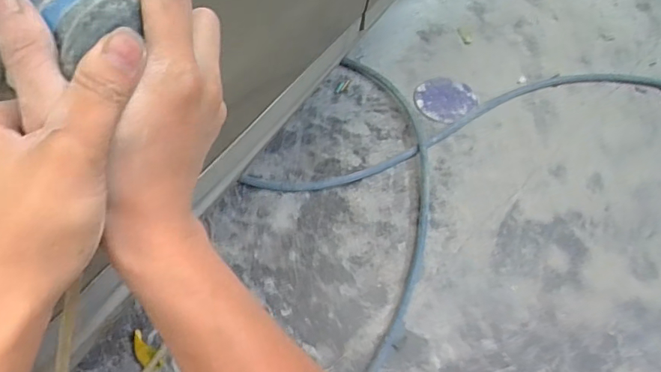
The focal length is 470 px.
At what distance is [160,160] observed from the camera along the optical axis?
22.9 centimetres

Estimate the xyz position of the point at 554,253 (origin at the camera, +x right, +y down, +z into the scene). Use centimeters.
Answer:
(41.1, 12.4, 86.4)

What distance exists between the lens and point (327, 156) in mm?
985

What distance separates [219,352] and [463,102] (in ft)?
3.109

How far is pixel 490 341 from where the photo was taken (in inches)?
30.61

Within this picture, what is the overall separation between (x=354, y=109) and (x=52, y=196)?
0.906m

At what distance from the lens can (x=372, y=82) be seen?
1099mm

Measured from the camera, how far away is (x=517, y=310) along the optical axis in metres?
0.812

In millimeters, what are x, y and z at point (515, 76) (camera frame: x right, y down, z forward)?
(442, -261, 1126)

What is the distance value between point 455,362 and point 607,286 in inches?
12.52

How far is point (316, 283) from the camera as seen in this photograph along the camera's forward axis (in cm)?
82.0

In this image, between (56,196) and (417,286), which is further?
(417,286)

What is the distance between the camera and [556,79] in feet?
3.599

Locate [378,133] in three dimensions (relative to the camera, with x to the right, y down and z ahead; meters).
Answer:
(0.105, -0.113, 1.021)

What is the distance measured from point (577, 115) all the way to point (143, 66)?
1.038m

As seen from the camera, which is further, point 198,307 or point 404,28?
point 404,28

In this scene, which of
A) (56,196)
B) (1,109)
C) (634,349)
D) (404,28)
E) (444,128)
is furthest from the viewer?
(404,28)

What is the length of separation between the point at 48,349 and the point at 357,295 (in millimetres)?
495

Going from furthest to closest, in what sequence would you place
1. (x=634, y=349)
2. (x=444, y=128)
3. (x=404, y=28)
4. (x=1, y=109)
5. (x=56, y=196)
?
1. (x=404, y=28)
2. (x=444, y=128)
3. (x=634, y=349)
4. (x=1, y=109)
5. (x=56, y=196)

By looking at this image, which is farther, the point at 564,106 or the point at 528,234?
the point at 564,106

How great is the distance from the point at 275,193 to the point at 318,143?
0.154 m

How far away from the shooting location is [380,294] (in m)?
0.819

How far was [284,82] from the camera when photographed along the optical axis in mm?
653
